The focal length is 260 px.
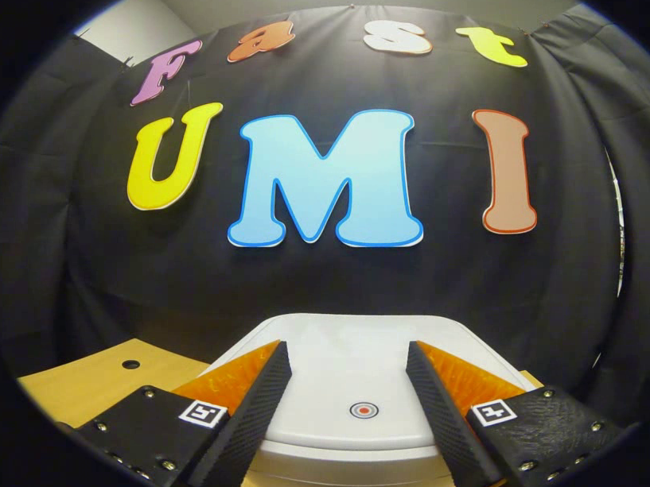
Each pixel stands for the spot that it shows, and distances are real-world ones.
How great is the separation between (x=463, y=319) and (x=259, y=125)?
0.609 metres

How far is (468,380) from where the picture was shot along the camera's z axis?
0.088 metres

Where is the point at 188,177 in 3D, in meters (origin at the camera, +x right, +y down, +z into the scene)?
(-0.301, -0.162, 0.483)

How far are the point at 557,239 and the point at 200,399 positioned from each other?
656 mm

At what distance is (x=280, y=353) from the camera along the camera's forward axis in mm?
139

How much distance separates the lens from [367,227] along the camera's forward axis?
1.355 feet

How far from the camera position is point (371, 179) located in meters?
0.413

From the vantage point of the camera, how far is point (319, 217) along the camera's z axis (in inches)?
16.79

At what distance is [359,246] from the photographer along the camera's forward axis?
0.422 m

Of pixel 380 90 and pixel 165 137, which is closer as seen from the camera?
pixel 380 90

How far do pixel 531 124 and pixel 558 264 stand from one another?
381 millimetres

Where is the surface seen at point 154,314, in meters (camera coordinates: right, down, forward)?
(-0.454, 0.206, 0.534)

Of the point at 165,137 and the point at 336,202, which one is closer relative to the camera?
the point at 336,202

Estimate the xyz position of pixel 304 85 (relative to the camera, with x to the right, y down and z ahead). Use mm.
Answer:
(-57, -397, 462)

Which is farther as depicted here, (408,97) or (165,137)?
(165,137)

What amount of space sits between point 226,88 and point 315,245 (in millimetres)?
517

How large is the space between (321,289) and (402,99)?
45.8 centimetres

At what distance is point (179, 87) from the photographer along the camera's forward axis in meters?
0.530

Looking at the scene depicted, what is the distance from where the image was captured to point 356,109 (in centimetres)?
43.6

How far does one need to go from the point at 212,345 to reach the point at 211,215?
34.0 centimetres

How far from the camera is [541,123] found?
37.1 cm
